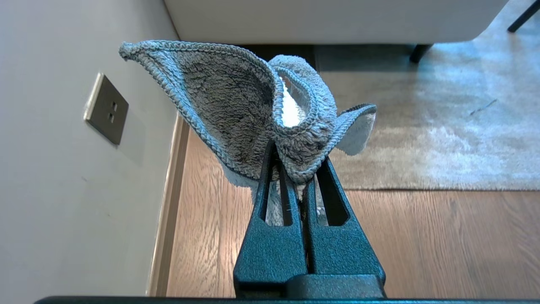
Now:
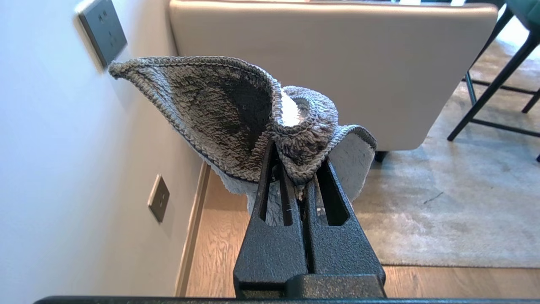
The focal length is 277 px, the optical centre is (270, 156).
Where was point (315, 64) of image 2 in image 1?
out of view
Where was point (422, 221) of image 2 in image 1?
[466, 136]
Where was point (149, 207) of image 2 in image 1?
[88, 122]
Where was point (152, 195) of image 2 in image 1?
[90, 105]
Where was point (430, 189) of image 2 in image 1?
[480, 96]
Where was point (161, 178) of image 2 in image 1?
[105, 79]
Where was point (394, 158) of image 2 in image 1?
[434, 57]
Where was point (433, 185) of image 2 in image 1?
[484, 92]
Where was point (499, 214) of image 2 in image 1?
out of view
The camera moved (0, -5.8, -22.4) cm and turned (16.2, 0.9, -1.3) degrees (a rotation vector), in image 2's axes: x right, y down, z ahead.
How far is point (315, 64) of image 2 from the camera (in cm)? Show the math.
Same point in image 1: out of view, so can't triangulate
Estimated depth ~ 78.2 cm
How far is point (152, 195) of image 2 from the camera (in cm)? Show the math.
Same point in image 1: (90, 105)
Lens distortion: small
Corrected for the turn = (90, 105) rotated by (-16.2, -0.9, 1.3) degrees = (87, 180)
Parallax in x = 87 - 152 = -65 px
Pixels from centre = 87 - 270 = -183 px
Depth = (focal length * move right - pixels from centre * move ahead) / parallax = (277 * 0 - (-183) * (-22.4)) / (-65) = (0 - 4099.2) / (-65) = -4099.2 / (-65) = 63.1 cm
